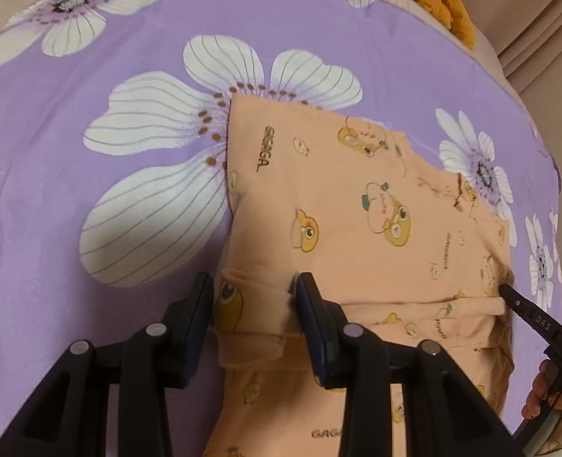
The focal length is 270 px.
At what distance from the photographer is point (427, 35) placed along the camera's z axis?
1.077 feet

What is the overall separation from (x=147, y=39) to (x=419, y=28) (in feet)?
1.461

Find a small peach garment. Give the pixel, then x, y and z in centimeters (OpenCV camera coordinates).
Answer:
(343, 207), at (3.9, -1.2, 16.0)

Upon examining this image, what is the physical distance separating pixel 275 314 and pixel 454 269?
171 millimetres

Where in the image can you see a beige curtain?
(550, 26)

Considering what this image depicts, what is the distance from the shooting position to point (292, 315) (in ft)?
0.355

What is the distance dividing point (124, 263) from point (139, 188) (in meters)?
0.041

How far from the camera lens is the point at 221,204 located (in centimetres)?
14.2

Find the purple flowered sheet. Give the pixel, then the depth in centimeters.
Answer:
(41,199), 10.0 centimeters

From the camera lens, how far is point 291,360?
123 mm

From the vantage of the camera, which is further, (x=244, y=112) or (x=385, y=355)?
(x=244, y=112)

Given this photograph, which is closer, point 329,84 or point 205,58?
point 205,58

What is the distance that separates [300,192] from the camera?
14.6 centimetres

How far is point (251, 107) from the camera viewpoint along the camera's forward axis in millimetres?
157

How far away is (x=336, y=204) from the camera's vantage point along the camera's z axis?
0.519 ft

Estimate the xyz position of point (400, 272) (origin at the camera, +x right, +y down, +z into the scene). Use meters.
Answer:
(0.080, 0.029, 0.162)

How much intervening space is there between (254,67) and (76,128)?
0.481 feet

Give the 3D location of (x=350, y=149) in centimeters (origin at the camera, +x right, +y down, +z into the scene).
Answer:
(5.3, -5.8, 18.8)

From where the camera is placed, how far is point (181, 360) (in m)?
0.069

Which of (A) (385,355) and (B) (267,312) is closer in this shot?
(A) (385,355)
